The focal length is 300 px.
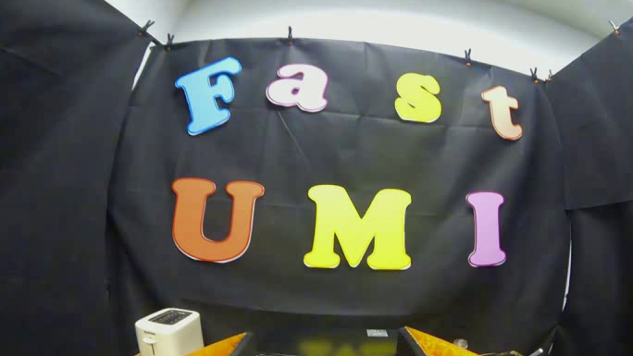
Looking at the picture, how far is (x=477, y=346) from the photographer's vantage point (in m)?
0.726

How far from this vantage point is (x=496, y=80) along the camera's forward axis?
106.4 centimetres

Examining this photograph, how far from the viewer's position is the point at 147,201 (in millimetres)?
844

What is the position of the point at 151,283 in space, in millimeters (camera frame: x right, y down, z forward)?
(-535, 364, 782)

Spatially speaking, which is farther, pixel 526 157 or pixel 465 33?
pixel 465 33

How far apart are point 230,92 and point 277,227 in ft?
1.893

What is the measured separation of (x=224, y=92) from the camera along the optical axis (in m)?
1.008

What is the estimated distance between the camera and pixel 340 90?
103.7 centimetres

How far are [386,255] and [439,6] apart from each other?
5.197 feet

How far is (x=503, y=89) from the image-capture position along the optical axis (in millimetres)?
1033

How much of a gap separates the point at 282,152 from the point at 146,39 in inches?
31.94

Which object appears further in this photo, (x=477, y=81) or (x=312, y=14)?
(x=312, y=14)

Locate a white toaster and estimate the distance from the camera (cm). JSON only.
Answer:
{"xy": [167, 335], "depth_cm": 51.4}

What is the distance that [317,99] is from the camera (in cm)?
102.1

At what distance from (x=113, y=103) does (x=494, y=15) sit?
208.3 centimetres

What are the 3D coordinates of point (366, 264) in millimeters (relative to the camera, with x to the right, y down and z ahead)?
(151, 294, 839)

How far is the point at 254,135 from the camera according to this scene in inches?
38.30

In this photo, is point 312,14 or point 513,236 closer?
point 513,236
